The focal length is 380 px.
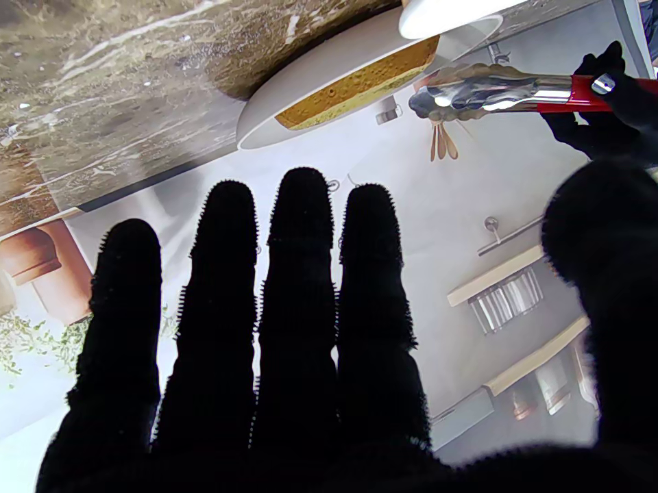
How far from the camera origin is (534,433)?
0.809 m

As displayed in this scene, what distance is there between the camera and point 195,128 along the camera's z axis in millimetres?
353

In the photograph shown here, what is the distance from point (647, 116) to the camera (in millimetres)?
329

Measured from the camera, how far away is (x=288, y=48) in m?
0.259

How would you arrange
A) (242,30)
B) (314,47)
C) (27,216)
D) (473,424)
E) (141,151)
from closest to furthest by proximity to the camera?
1. (242,30)
2. (314,47)
3. (141,151)
4. (27,216)
5. (473,424)

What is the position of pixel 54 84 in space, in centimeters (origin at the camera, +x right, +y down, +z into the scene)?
(-12.7, -7.5, 16.0)

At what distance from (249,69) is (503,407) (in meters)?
0.798

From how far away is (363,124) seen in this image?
731 millimetres

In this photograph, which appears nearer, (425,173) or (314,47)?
(314,47)

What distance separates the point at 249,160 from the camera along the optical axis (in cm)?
66.0

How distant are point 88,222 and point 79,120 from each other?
1.416 ft

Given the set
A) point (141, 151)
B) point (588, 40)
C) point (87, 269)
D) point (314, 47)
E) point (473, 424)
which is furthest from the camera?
point (588, 40)

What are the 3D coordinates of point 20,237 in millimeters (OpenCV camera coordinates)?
(-476, -14, 529)

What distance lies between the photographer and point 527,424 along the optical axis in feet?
2.637

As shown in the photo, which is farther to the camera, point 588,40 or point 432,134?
point 588,40

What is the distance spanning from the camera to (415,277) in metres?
0.755

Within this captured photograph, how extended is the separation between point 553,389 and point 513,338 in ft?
0.482

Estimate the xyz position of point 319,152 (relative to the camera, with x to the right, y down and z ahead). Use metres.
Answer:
(-0.021, -0.177, 0.705)

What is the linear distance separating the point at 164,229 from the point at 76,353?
0.245 metres

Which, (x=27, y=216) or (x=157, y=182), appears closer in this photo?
(x=27, y=216)

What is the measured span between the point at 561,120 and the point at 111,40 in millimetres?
418

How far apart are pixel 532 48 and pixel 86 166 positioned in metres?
0.916

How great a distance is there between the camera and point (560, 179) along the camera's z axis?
85.3cm
